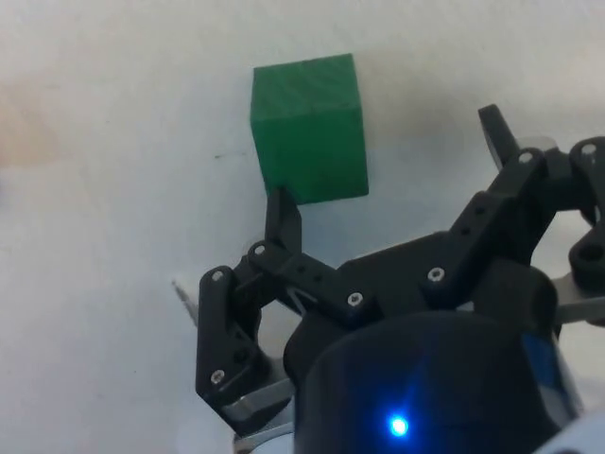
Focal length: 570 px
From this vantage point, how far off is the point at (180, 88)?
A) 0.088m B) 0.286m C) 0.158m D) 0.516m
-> B
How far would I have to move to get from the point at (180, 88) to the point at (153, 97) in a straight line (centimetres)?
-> 1.5cm.
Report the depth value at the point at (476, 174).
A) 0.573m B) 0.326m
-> B
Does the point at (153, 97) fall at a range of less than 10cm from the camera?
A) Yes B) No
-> B
